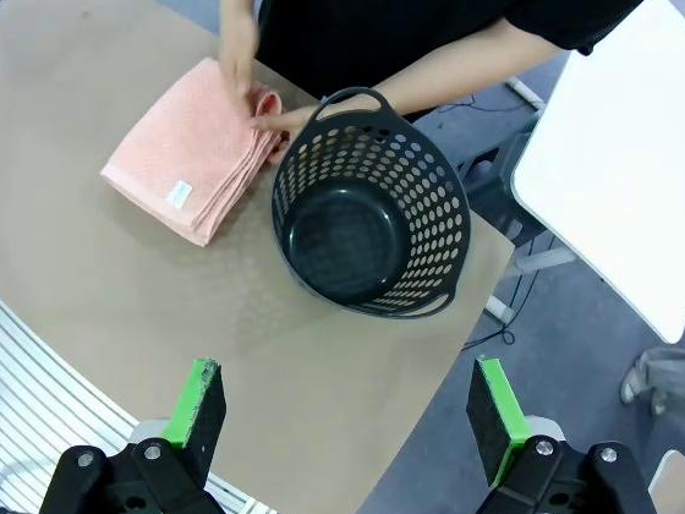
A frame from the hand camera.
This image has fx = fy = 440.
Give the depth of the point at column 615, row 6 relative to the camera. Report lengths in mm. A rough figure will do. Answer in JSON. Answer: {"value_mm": 398}
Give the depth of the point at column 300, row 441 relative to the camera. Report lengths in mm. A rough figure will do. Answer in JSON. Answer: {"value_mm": 636}
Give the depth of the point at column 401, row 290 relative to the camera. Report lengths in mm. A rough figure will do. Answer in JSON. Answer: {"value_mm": 622}
